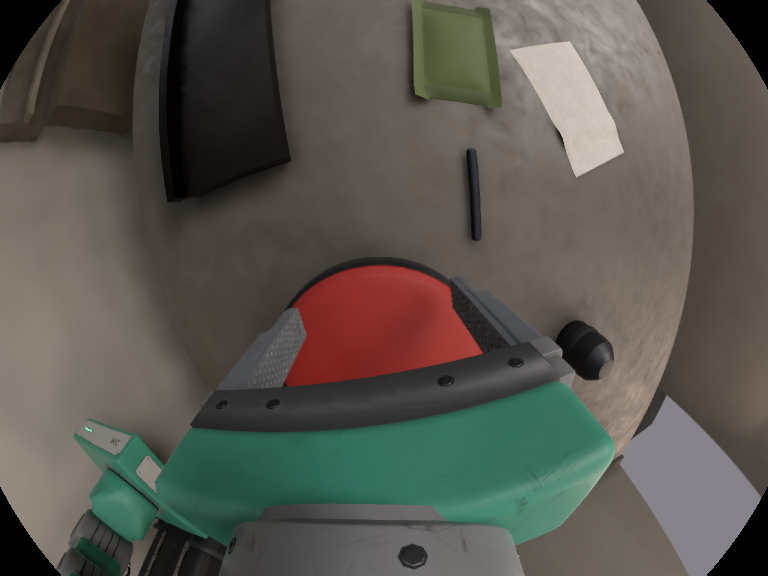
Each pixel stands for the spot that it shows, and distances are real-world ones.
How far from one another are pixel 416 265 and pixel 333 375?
124 millimetres

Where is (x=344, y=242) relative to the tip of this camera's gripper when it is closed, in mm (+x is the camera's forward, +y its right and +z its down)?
(110, -39, -67)

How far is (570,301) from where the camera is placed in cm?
32.7

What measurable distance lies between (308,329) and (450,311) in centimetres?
12.0

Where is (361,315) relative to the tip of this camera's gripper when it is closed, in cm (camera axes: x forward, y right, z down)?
(2.4, -1.2, 0.8)

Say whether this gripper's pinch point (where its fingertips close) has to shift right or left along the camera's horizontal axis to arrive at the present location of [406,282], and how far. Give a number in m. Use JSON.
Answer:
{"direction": "right", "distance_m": 0.024}

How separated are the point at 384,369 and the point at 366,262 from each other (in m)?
0.096

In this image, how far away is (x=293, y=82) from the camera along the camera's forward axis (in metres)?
0.230

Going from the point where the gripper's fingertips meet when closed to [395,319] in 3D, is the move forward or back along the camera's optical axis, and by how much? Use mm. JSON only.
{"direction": "forward", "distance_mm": 26}

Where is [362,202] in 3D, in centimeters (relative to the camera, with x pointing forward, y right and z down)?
(28.2, -2.4, -9.6)

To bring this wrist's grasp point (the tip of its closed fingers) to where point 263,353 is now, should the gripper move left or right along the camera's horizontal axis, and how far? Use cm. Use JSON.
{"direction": "left", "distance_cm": 5.6}

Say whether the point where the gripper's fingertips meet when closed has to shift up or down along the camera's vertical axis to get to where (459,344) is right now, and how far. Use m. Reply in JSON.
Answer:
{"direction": "down", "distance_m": 0.035}

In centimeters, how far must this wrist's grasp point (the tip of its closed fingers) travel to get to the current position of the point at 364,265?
4.1

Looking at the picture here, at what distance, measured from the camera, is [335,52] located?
219 mm

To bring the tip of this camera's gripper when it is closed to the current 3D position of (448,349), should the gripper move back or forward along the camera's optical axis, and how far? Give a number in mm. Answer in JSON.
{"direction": "forward", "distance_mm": 36}

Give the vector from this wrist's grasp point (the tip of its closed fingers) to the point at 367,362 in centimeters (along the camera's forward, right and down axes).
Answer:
(3.8, -0.8, 5.1)

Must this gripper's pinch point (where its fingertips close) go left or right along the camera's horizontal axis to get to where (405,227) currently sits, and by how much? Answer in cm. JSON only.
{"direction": "right", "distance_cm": 3.1}

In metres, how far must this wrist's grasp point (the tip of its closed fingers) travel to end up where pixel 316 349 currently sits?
0.073

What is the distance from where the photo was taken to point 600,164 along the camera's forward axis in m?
0.260
